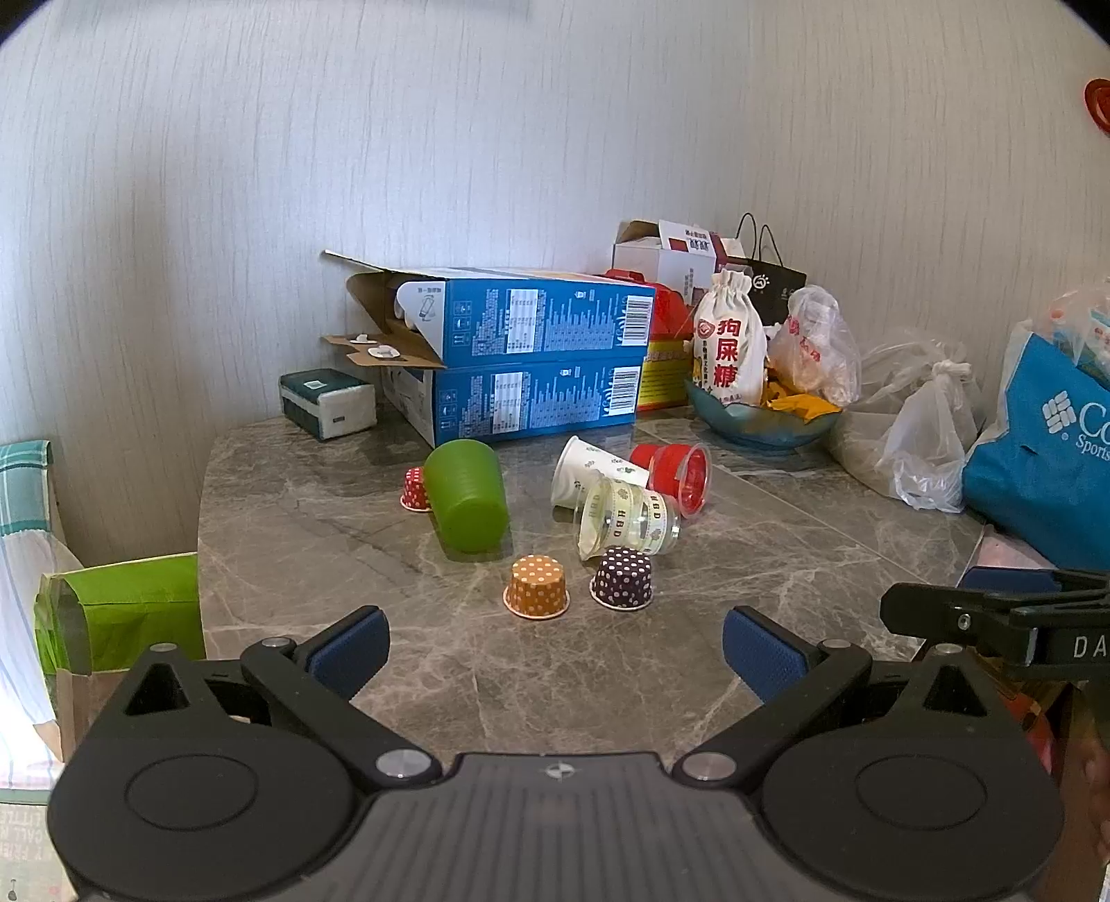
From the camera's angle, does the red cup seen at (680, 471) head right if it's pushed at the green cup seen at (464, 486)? no
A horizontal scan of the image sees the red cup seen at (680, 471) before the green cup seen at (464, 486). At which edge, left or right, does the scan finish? left
